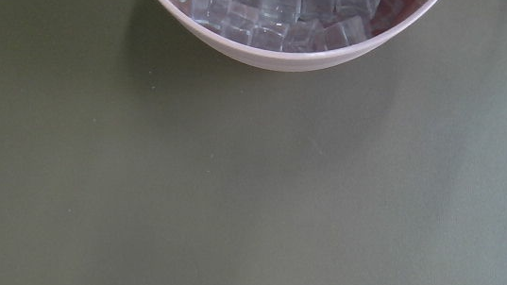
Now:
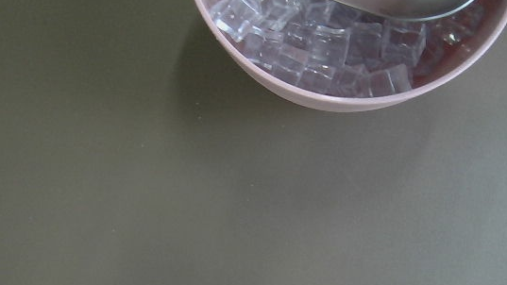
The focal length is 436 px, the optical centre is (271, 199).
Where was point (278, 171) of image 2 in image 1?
[239, 139]
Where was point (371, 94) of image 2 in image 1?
[327, 50]
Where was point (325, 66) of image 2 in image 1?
[278, 24]
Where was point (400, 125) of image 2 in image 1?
[364, 85]
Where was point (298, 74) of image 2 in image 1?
[249, 32]
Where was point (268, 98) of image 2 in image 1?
[224, 63]
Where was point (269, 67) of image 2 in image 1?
[218, 27]
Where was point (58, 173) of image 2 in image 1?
[7, 153]
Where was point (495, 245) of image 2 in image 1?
[464, 204]
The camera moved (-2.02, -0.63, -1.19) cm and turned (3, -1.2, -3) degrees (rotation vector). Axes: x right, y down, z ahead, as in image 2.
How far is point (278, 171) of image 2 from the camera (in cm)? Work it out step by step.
Match in image 1: (239, 139)
Lens distortion: small
Corrected for the turn = (239, 139) rotated by (-3, 1.2, 3) degrees = (251, 161)
Disparity in x = 251 - 278 = -27 px
Pixels from centre = 251 - 271 = -20 px
Depth = (focal length × move right - pixels from centre × move ahead) / disparity = (436 × (-2.02) - (-20) × (-1.19)) / (-27) = (-880.72 - 23.8) / (-27) = -904.52 / (-27) = 33.5 cm
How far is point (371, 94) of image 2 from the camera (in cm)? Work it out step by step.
Match in image 1: (327, 50)
Lens distortion: small
Corrected for the turn = (327, 50) rotated by (-3, 1.2, 3) degrees = (342, 78)
Disparity in x = 342 - 371 = -29 px
Pixels from centre = 342 - 271 = 71 px
Depth = (focal length × move right - pixels from centre × move ahead) / disparity = (436 × (-2.02) - 71 × (-1.19)) / (-29) = (-880.72 - (-84.49)) / (-29) = -796.23 / (-29) = 27.5 cm
